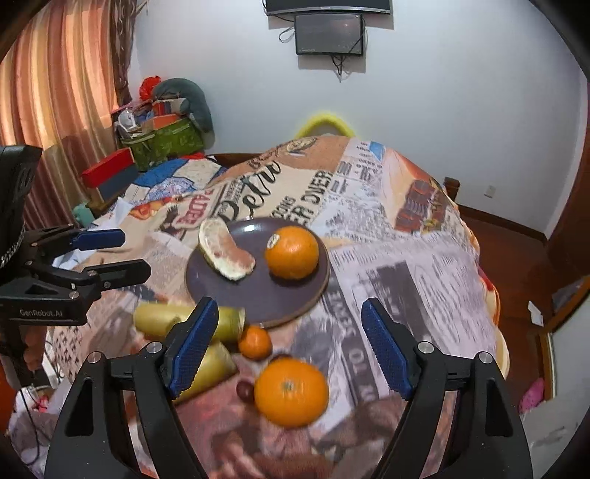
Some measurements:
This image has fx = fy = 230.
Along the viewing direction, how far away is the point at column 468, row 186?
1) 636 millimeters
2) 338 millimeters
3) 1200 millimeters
3

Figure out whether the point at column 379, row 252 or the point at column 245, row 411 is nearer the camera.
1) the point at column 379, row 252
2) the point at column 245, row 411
2

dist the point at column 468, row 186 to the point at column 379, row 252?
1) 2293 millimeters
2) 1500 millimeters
2

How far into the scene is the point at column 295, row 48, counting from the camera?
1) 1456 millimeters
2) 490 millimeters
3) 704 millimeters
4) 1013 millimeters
4

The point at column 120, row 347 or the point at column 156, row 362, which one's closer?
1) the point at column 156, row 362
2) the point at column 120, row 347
1

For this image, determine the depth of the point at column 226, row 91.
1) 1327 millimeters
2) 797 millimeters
1

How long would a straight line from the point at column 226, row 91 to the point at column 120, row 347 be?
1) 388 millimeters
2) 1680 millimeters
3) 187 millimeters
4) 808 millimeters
2

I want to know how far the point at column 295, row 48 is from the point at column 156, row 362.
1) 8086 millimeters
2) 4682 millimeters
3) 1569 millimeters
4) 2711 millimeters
3

